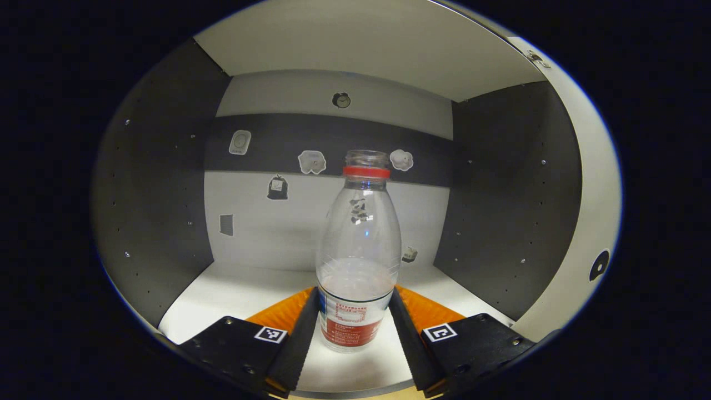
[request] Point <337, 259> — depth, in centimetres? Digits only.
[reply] 9.6
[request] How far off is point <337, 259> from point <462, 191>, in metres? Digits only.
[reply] 0.315
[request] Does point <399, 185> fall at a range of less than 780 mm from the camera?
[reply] yes
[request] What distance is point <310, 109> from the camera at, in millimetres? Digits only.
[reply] 256
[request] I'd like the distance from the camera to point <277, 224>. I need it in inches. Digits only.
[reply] 11.2
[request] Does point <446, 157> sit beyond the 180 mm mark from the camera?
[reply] yes
